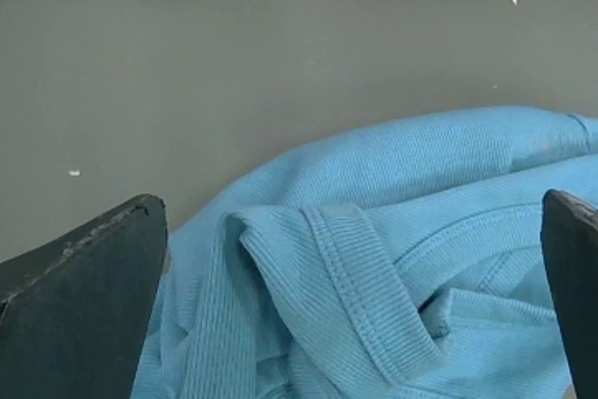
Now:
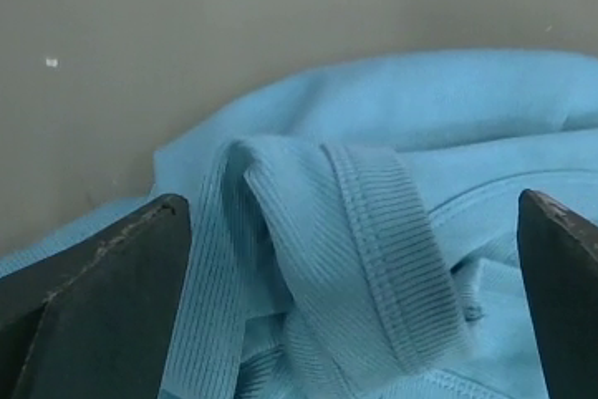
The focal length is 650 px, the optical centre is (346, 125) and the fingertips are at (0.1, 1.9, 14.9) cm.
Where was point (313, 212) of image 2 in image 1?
[297, 261]
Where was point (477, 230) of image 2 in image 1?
[445, 266]
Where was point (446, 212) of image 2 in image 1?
[416, 254]
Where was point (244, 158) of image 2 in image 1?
[238, 226]
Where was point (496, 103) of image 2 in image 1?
[449, 156]
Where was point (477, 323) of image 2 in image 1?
[455, 345]
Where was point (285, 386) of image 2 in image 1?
out of view
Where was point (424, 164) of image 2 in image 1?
[392, 216]
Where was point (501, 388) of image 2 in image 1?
out of view
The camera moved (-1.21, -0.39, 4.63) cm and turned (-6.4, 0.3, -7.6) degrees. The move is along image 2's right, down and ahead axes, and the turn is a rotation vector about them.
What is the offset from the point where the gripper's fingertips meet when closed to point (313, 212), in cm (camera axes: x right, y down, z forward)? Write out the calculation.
Same point in image 1: (297, 261)
Lens distortion: small
Without the rotation = (297, 261) rotated by (6.4, -0.3, 7.6) degrees = (282, 179)
Parallax in y = 179 - 212 = -33 px
Pixels from centre = 179 - 125 = 54 px
Depth = (focal length × move down - pixels from centre × move ahead) / parallax = (650 × (-0.39) - 54 × 4.63) / (-33) = (-253.5 - 250.02) / (-33) = -503.52 / (-33) = 15.3 cm
Right of the camera = (x - centre x) × depth / focal length = (313 - 346) × 15.3 / 650 = -0.8 cm
Down from the camera = (y - centre y) × depth / focal length = (212 - 125) × 15.3 / 650 = 2.0 cm
Offset = (right, down, depth) - fingertips = (-0.8, 2.0, 15.3) - (0.1, 1.9, 14.9) = (-0.9, 0.1, 0.4) cm
Would the fingertips close on that exact spot? yes
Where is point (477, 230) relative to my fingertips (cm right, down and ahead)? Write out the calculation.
Same point in image 1: (445, 266)
Lens distortion: small
Without the rotation = (445, 266) rotated by (6.4, -0.3, 7.6) degrees = (425, 203)
Parallax in x = 425 - 477 = -52 px
Pixels from centre = 425 - 346 = 79 px
Depth = (focal length × move right - pixels from centre × move ahead) / parallax = (650 × (-1.21) - 79 × 4.63) / (-52) = (-786.5 - 365.77) / (-52) = -1152.27 / (-52) = 22.2 cm
Right of the camera = (x - centre x) × depth / focal length = (477 - 346) × 22.2 / 650 = 4.5 cm
Down from the camera = (y - centre y) × depth / focal length = (230 - 125) × 22.2 / 650 = 3.6 cm
Offset = (right, down, depth) - fingertips = (4.5, 3.6, 22.2) - (0.1, 1.9, 14.9) = (4.4, 1.7, 7.3) cm
Would the fingertips close on that exact spot? no
